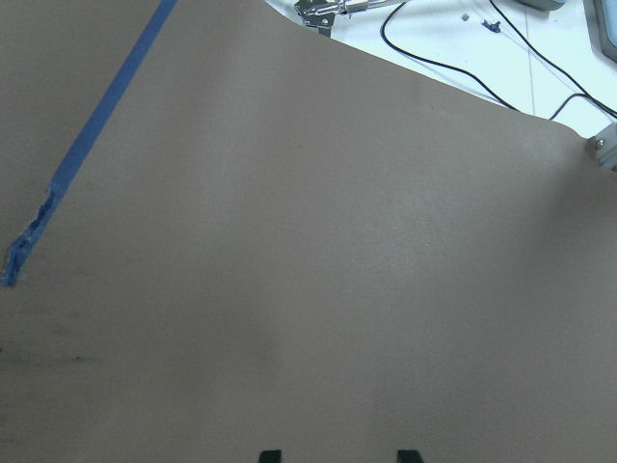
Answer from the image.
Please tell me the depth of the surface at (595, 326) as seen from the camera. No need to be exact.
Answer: 31 cm
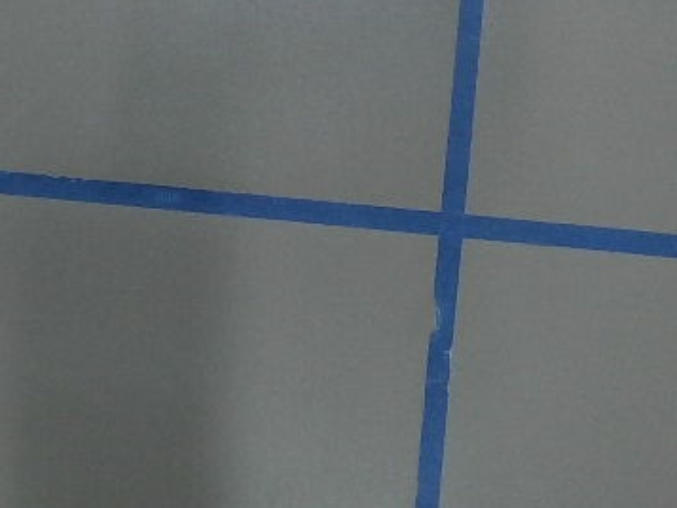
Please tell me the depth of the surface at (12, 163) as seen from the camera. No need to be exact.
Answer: 36 cm
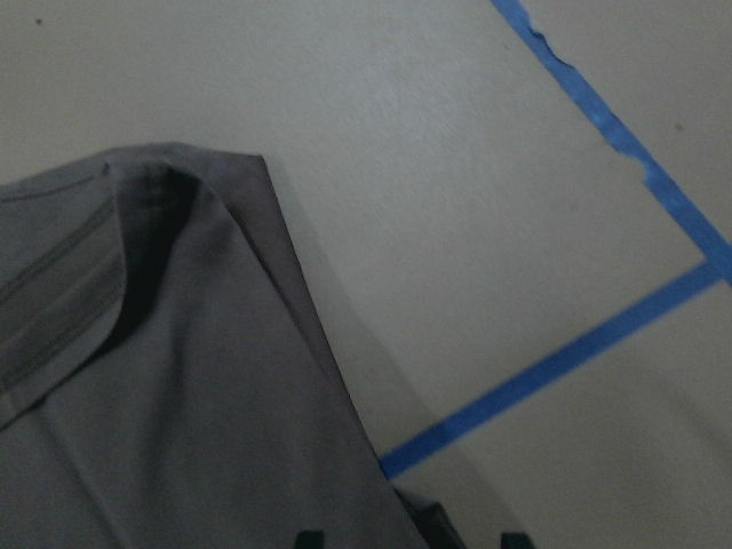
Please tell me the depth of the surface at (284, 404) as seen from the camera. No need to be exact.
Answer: 23 cm
